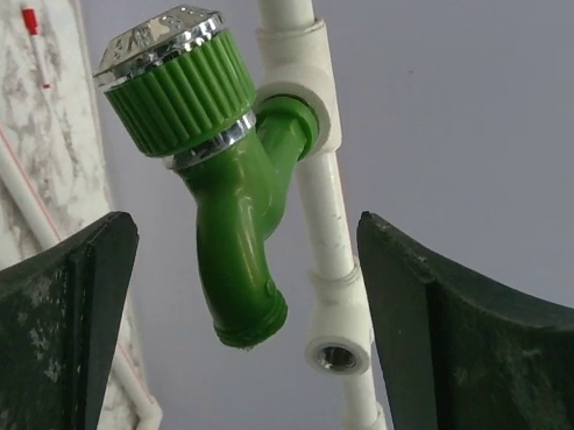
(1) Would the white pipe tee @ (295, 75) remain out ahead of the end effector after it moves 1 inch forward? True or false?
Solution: true
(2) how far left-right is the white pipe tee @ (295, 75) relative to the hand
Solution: From here, 0.8 inches to the right.
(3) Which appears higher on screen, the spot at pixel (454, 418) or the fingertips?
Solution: In the photo, the fingertips appear higher than the spot at pixel (454, 418).
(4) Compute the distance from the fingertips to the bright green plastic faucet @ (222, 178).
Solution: About 1.2 inches straight-line.
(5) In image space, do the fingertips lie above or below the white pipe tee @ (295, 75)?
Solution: In the 2D image, the fingertips are below the white pipe tee @ (295, 75).
